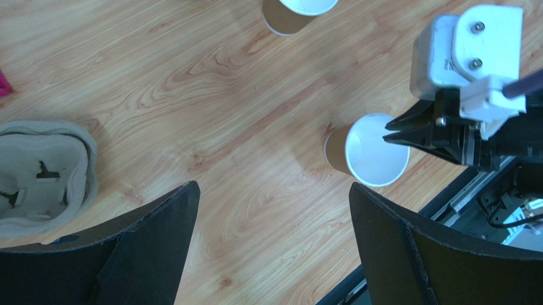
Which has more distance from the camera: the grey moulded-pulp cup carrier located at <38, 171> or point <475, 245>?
grey moulded-pulp cup carrier located at <38, 171>
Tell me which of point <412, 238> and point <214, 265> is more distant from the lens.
point <214, 265>
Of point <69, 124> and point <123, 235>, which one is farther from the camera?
point <69, 124>
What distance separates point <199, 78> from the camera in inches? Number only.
14.3
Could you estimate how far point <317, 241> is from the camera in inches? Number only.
16.1
